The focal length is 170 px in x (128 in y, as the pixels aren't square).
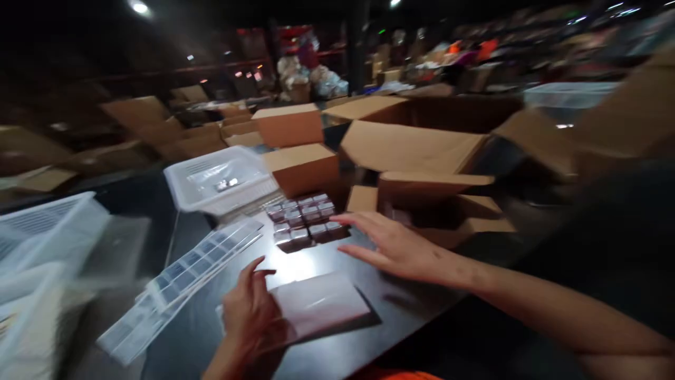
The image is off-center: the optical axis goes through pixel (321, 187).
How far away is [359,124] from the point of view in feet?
1.760

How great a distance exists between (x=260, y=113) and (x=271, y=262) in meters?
0.517

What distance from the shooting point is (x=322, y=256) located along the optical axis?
390mm

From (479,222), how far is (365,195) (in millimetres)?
215

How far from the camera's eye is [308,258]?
1.280ft

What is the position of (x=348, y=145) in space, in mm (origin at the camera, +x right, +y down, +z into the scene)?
(88, -181, 545)

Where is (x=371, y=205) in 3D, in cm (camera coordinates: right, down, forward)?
(11.2, 5.5, 37.4)

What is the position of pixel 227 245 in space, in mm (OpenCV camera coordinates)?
(-255, 210, 451)

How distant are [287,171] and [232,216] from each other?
0.328 meters

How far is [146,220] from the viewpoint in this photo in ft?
2.759

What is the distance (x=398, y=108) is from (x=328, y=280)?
33.68 inches

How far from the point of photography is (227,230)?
0.500 m

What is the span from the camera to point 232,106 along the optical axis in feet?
11.459

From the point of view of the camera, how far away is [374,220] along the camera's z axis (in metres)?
0.212

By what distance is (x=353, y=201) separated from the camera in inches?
15.30

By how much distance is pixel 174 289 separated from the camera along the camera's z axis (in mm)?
366

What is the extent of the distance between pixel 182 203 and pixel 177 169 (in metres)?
0.345

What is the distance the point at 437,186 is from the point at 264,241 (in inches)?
17.89
